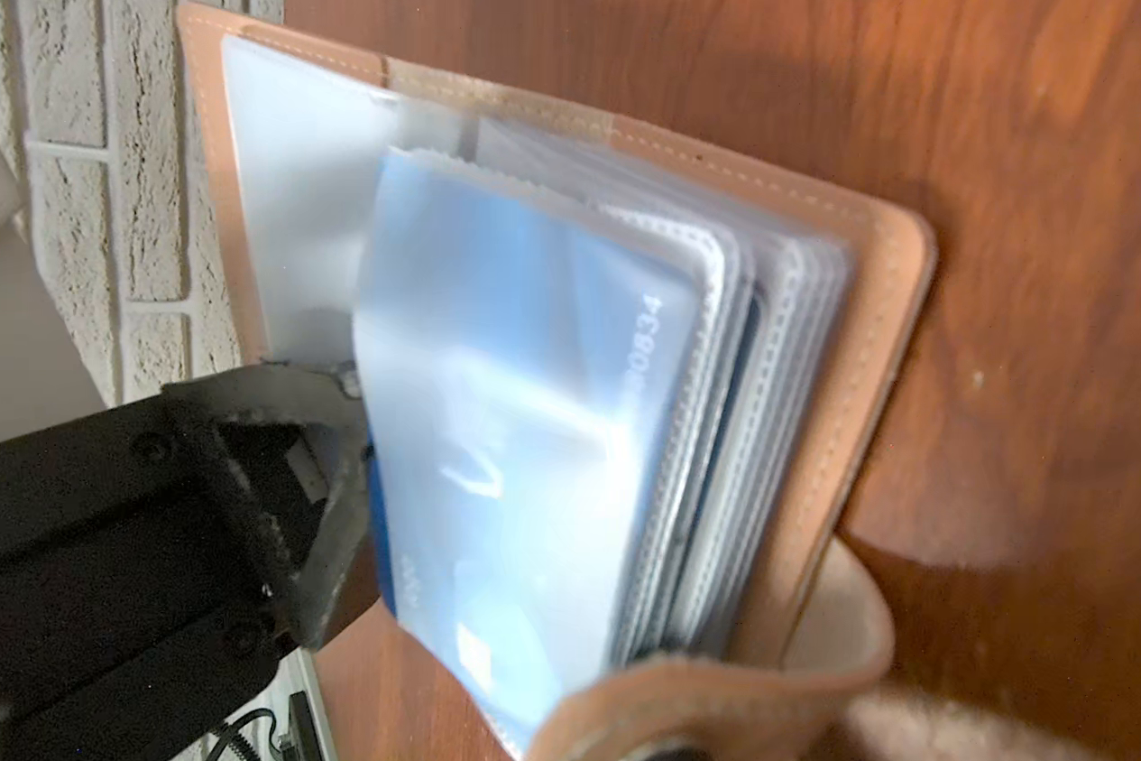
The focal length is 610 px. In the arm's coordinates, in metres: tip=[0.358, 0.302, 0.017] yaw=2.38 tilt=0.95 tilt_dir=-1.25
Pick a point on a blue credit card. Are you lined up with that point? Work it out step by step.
Blue credit card: at (537, 350)
Going straight down, the gripper lands at: (713, 679)
Offset right in the picture: about -0.003 m
Offset up in the picture: about 0.051 m
Picture right, in the arm's axes = (cos(yaw), sin(yaw)) = (cos(2.38), sin(2.38)) = (-0.724, 0.690)
Picture up, in the arm's axes = (-sin(yaw), cos(yaw)) = (-0.690, -0.724)
Move = offset right * picture right + offset up * picture up = -0.003 * (-0.724, 0.690) + 0.051 * (-0.690, -0.724) = (-0.033, -0.039) m
New position = tip + move = (0.358, 0.302) + (-0.033, -0.039) = (0.325, 0.263) m
Length of the move = sqrt((-0.033)^2 + (-0.039)^2) = 0.051 m
Lined up (within 0.02 m)? 0.051 >= 0.02, so no
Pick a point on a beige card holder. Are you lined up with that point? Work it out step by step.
Beige card holder: at (867, 278)
Going straight down, the gripper lands at: (713, 679)
Offset right in the picture: about 0.028 m
Offset up in the picture: about 0.061 m
Picture right, in the arm's axes = (cos(yaw), sin(yaw)) = (cos(2.38), sin(2.38)) = (-0.724, 0.690)
Picture up, in the arm's axes = (-sin(yaw), cos(yaw)) = (-0.690, -0.724)
Move = offset right * picture right + offset up * picture up = 0.028 * (-0.724, 0.690) + 0.061 * (-0.690, -0.724) = (-0.062, -0.025) m
New position = tip + move = (0.358, 0.302) + (-0.062, -0.025) = (0.296, 0.277) m
Length of the move = sqrt((-0.062)^2 + (-0.025)^2) = 0.067 m
Lined up (within 0.02 m)? 0.067 >= 0.02, so no
